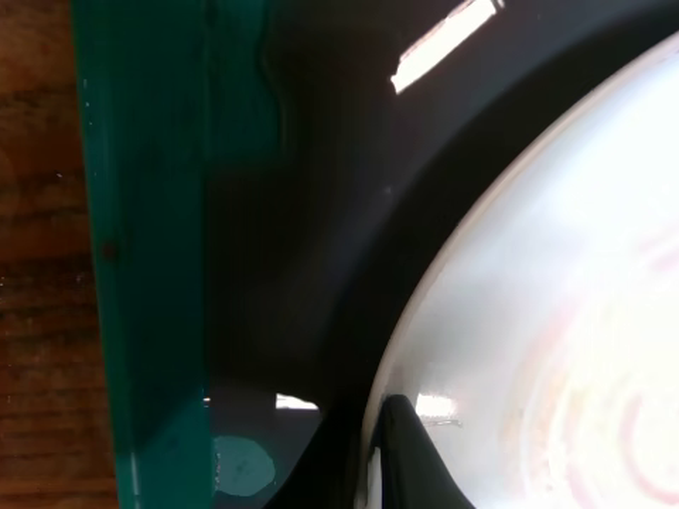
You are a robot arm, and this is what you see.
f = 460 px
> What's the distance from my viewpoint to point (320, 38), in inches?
3.0 in
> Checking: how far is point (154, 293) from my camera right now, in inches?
3.3 in
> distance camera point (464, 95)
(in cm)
8.1 cm
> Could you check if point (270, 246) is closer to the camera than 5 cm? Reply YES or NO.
NO
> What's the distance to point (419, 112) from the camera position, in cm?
8.2 cm
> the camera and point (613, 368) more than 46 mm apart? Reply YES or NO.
YES
